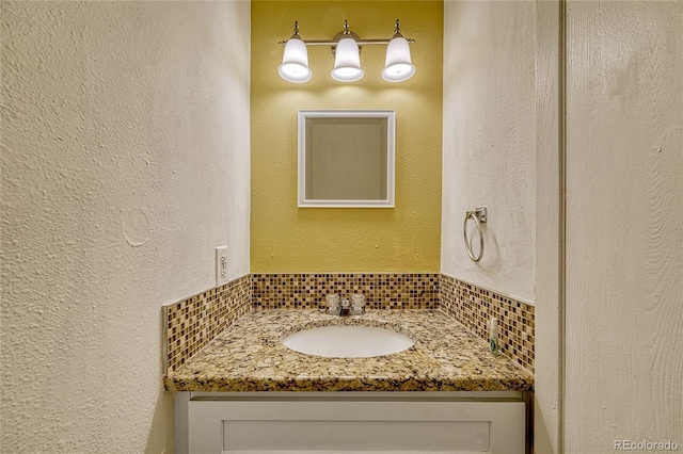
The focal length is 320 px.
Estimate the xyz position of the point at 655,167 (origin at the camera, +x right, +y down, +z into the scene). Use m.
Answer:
(0.45, -0.08, 0.46)

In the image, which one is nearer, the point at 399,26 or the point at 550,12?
the point at 550,12

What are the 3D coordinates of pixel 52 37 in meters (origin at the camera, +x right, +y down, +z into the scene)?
(-0.41, -0.27, 0.45)

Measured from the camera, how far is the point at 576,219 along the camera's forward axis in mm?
612

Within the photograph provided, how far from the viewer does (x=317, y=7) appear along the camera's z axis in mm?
1429

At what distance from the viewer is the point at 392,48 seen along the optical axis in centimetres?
131

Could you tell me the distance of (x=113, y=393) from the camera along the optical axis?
56 centimetres

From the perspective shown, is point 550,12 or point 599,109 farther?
point 550,12

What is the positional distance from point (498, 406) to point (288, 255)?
0.94 metres

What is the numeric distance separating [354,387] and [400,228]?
81 cm

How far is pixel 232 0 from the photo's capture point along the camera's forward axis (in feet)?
3.91

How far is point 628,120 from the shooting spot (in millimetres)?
501

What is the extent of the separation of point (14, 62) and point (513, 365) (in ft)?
3.58

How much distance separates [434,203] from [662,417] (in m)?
1.04

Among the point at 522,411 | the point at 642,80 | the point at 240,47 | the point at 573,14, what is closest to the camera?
the point at 642,80

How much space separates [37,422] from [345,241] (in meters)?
1.09

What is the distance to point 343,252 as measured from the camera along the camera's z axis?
1.41 meters

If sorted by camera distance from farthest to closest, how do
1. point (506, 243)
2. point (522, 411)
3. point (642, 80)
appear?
point (506, 243) → point (522, 411) → point (642, 80)

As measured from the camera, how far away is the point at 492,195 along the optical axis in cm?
97

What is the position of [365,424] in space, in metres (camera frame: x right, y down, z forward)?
(0.06, 0.46, 0.75)

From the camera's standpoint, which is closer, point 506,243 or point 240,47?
point 506,243

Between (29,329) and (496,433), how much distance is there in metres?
0.91

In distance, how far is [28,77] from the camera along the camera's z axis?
1.36 ft
